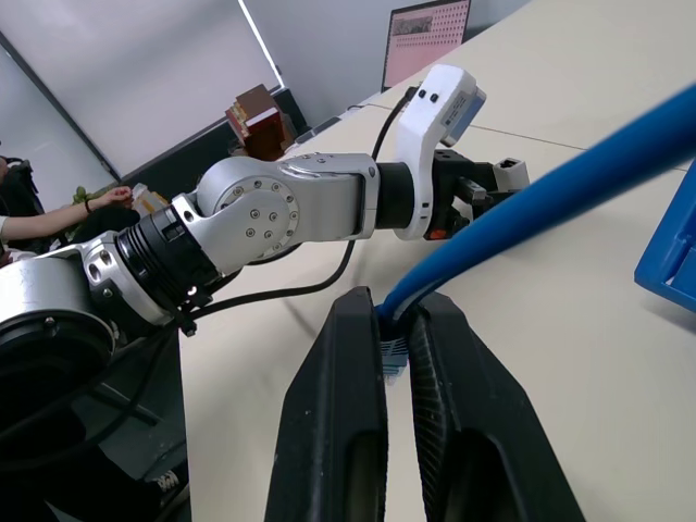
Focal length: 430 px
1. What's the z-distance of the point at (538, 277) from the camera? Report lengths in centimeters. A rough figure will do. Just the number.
27
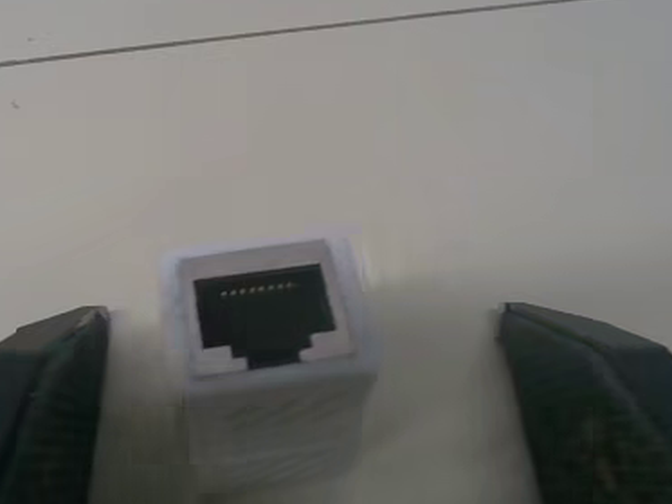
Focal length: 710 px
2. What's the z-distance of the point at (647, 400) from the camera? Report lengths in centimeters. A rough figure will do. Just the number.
7
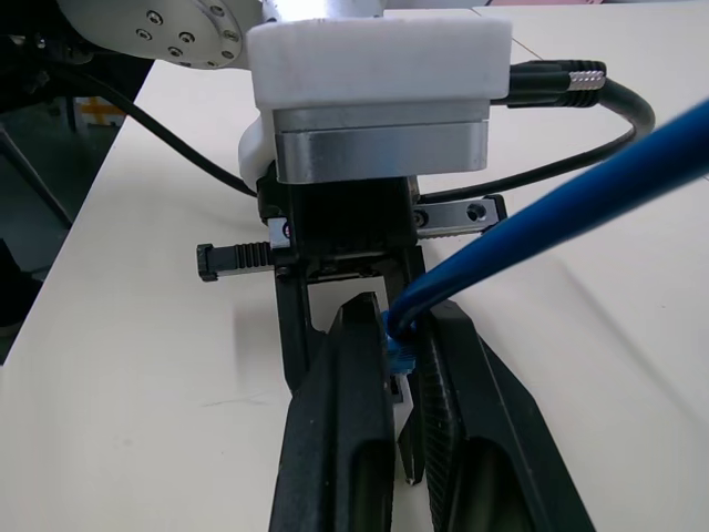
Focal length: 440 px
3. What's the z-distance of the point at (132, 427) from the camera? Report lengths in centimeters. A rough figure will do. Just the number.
15
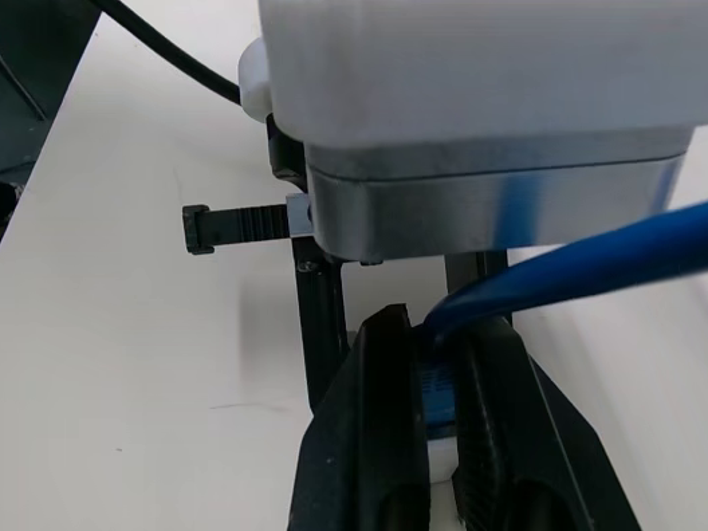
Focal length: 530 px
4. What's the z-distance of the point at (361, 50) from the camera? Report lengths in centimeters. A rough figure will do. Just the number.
5
